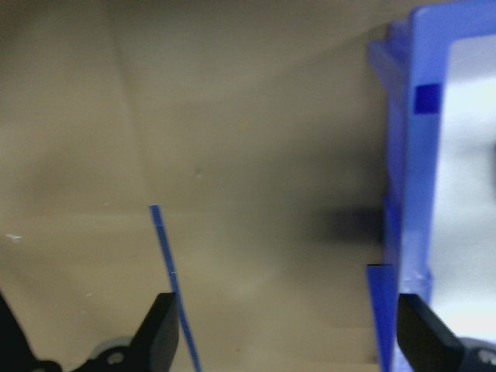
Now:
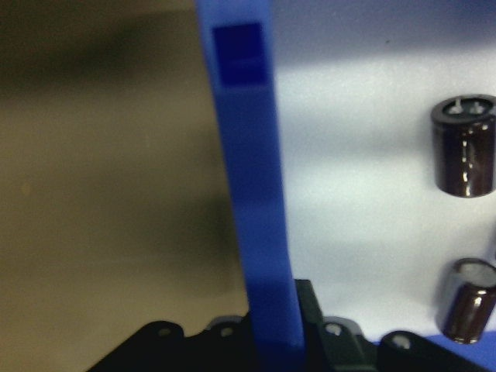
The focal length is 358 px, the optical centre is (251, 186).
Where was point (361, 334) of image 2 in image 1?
on the gripper
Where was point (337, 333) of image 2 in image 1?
on the gripper
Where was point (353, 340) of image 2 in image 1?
on the gripper
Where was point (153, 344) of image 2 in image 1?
on the gripper
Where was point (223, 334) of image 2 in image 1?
on the gripper
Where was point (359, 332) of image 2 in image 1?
on the gripper
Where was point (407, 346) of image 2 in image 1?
on the gripper
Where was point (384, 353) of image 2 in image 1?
on the gripper
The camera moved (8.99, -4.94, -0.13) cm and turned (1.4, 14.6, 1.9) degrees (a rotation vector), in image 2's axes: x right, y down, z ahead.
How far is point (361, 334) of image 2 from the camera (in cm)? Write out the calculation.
In image 1: it moves with the camera, so can't triangulate
Depth ≈ 11.4 cm
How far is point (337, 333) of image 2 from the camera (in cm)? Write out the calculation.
In image 1: it moves with the camera, so can't triangulate
Depth ≈ 11.3 cm
